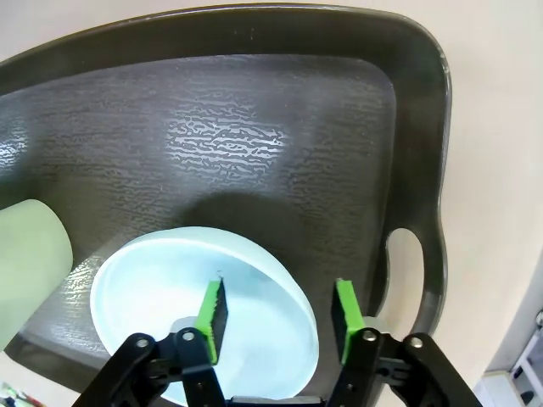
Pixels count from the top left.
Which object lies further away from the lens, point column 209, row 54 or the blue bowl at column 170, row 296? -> The blue bowl at column 170, row 296 is farther.
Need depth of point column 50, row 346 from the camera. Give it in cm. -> Somewhere near 23.3 cm.
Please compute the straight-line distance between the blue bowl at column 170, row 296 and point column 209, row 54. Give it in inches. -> They're about 5.0 in apart.
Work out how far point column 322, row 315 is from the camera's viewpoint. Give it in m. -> Roughly 0.185 m.
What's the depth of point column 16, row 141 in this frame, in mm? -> Its depth is about 154 mm.
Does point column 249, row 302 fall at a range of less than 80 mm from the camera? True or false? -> False
